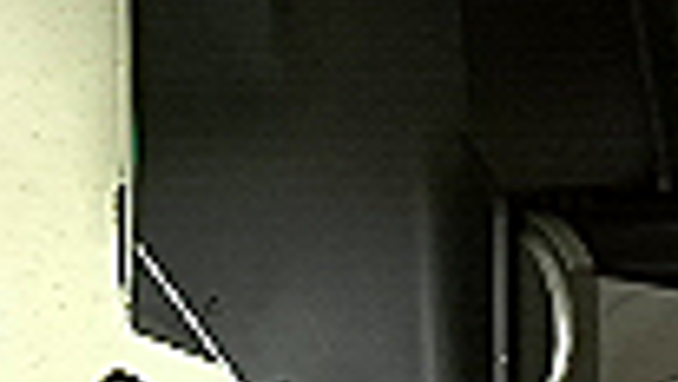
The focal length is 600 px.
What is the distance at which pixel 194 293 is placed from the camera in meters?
0.384

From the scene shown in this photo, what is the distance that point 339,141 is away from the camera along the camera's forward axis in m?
0.400

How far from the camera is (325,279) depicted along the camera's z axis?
15.45 inches

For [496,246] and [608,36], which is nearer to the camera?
[496,246]

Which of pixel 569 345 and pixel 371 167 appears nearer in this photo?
pixel 569 345

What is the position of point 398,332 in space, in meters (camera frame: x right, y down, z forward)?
(0.039, 0.092, 0.394)

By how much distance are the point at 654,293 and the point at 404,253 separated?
0.158 m

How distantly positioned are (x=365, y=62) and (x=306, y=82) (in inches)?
1.70

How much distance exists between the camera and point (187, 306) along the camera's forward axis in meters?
0.384

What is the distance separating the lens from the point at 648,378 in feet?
0.963

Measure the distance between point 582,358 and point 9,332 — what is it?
1.912 feet

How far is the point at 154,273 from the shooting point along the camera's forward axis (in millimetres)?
382

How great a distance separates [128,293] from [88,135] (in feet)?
1.044

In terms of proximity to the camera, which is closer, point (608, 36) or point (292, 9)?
point (292, 9)

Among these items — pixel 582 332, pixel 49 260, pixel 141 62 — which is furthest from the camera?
pixel 49 260

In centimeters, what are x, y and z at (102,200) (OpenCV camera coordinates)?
(-25.2, 1.0, 66.1)

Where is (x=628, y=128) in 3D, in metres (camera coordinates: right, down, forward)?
(0.239, -0.052, 0.475)

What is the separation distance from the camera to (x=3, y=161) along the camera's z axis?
642mm

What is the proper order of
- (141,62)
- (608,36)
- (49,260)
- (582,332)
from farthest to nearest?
(49,260), (608,36), (141,62), (582,332)

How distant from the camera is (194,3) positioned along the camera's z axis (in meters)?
0.387

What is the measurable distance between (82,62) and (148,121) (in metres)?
0.318

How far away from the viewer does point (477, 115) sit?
452 millimetres

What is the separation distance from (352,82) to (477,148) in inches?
3.85
